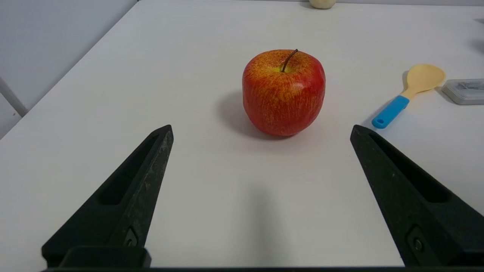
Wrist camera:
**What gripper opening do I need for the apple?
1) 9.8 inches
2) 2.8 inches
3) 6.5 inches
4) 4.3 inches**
2)

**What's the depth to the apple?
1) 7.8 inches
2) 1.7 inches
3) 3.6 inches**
1)

